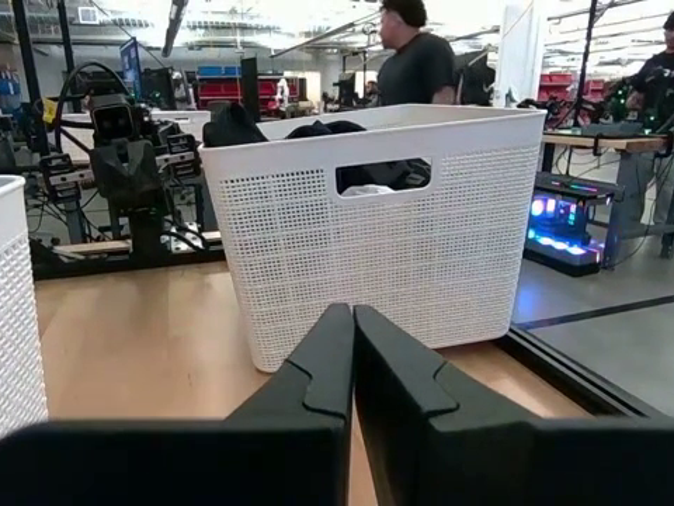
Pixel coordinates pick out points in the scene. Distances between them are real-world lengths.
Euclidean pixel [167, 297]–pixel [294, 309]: 288mm
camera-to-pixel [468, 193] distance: 396mm
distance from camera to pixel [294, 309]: 411mm
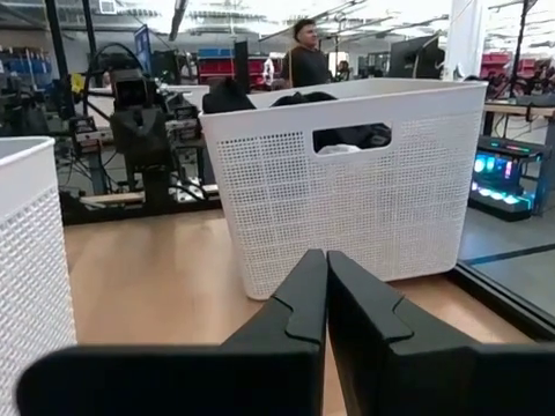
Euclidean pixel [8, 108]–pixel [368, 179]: 2085mm
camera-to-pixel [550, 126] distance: 2867mm
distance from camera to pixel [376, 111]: 359mm
